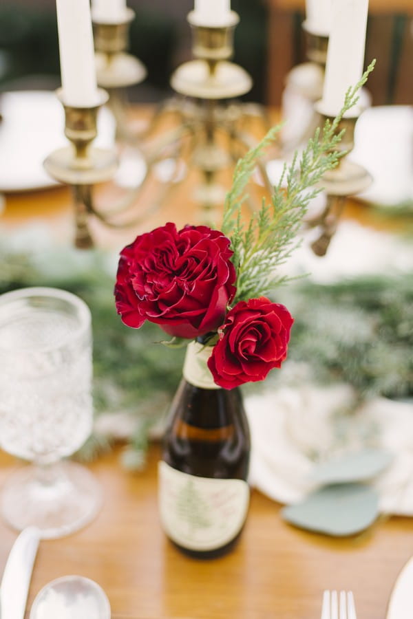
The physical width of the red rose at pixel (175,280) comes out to eighty millimetres.
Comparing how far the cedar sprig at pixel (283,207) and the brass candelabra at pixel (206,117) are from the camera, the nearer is the cedar sprig.
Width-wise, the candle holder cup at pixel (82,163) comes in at fifty-five millimetres.
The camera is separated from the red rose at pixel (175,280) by seven hundred nineteen millimetres.
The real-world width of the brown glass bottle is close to sixty-five millimetres.
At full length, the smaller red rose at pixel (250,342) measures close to sixty-six millimetres.
